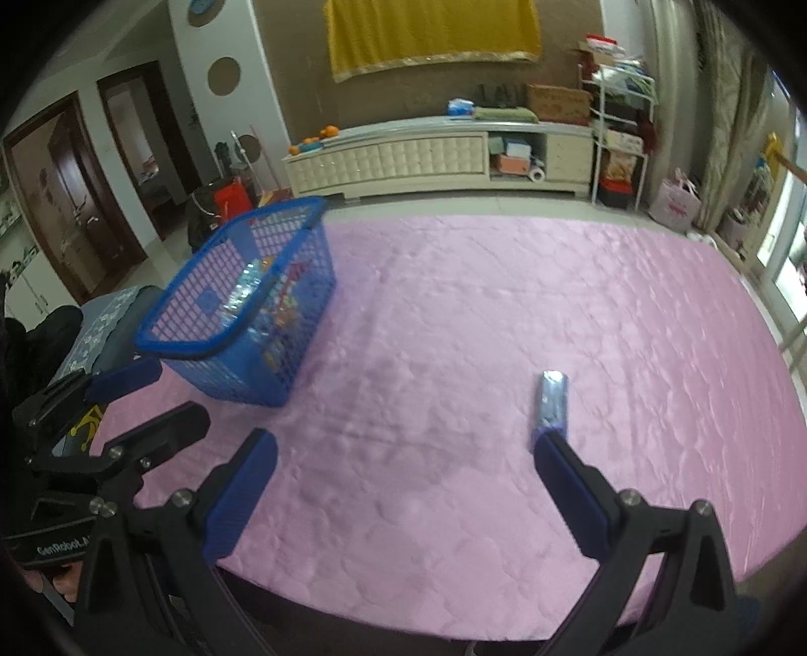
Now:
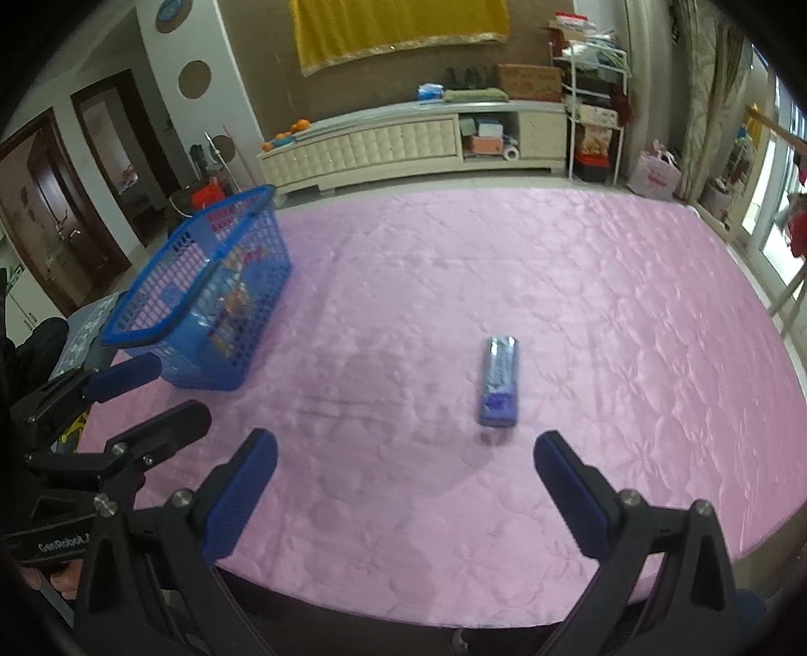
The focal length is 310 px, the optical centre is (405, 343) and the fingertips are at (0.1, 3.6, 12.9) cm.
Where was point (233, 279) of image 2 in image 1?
[285, 294]
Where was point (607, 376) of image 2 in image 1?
[642, 413]
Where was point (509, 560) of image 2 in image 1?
[554, 578]
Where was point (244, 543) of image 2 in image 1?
[287, 562]
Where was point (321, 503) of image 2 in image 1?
[376, 527]
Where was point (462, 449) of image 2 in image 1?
[516, 478]
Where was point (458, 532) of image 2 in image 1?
[508, 552]
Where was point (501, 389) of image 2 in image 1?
[554, 423]
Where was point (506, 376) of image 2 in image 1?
[558, 411]
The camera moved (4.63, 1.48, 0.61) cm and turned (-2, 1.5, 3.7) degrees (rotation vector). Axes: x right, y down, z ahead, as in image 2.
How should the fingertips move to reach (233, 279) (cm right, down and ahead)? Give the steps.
Same point in image 1: (285, 294)
Lens distortion: too large to triangulate
Depth ≈ 27.0 cm
Right of the camera ≈ -17.1 cm
Down from the camera ≈ -6.3 cm
From the fingertips = (right, down, depth) − fingertips = (-17.1, -6.3, 27.0) − (0.1, 3.6, 12.9) = (-17.2, -9.9, 14.1) cm
Would closing now pinch that exact spot? no
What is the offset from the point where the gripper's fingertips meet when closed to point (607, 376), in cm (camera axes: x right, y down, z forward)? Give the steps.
Same point in image 1: (642, 413)
Lens distortion: too large to triangulate
Depth ≈ 22.8 cm
Right of the camera ≈ 17.7 cm
Down from the camera ≈ 2.9 cm
From the fingertips = (right, down, depth) − fingertips = (17.7, 2.9, 22.8) − (0.1, 3.6, 12.9) = (17.6, -0.7, 9.9) cm
Would closing now pinch that exact spot? no
